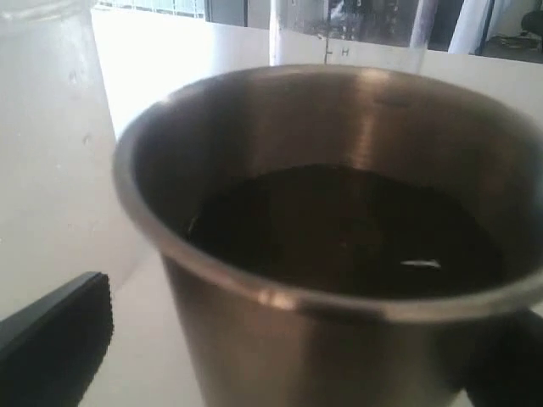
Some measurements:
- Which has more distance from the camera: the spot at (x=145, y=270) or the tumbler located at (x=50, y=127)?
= spot at (x=145, y=270)
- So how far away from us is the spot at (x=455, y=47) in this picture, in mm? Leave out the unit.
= 1961
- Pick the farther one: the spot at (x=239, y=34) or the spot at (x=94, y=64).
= spot at (x=239, y=34)
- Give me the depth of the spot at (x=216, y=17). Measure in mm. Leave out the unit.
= 2208
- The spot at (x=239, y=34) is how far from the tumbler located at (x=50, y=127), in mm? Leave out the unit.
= 493
